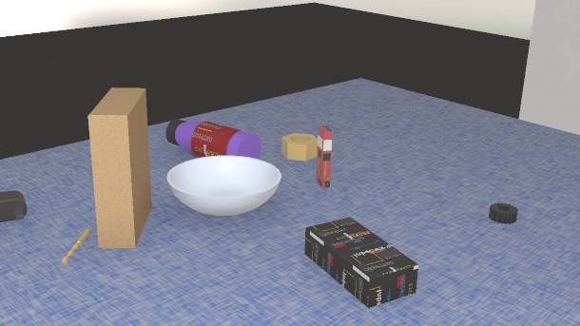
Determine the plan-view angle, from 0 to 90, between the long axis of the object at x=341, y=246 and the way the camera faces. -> 30°
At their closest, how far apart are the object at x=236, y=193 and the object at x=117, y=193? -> 16 mm
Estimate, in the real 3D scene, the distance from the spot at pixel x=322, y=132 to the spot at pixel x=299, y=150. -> 94 mm
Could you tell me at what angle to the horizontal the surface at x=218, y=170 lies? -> 55°
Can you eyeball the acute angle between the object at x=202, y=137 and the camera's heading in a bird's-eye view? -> 55°
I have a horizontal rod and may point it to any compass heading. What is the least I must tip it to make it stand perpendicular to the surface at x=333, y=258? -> 0°
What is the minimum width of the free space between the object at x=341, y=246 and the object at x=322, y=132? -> 125 mm
